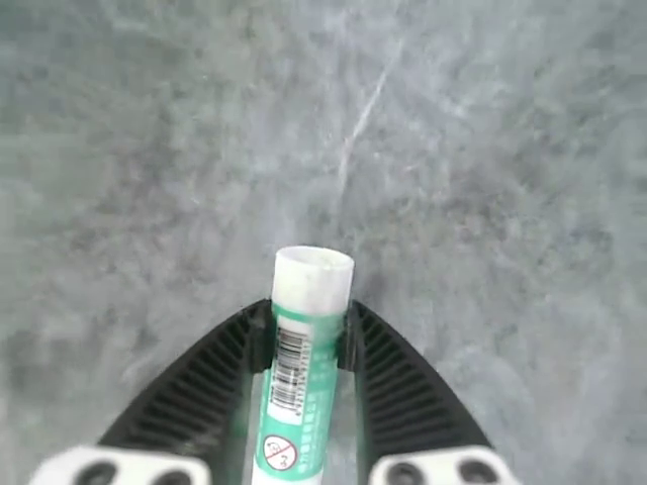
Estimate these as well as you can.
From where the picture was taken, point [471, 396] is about 15.3cm away.
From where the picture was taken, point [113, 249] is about 14.2cm away.
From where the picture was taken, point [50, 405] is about 15.6cm away.
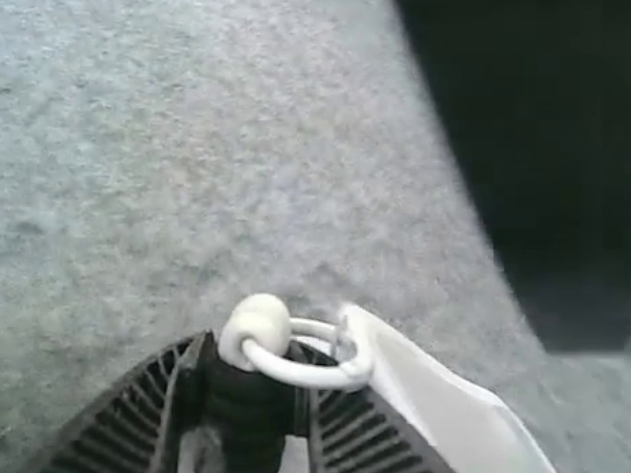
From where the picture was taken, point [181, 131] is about 35.5cm away.
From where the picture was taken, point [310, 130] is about 39.6cm away.
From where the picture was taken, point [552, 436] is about 31.9cm away.
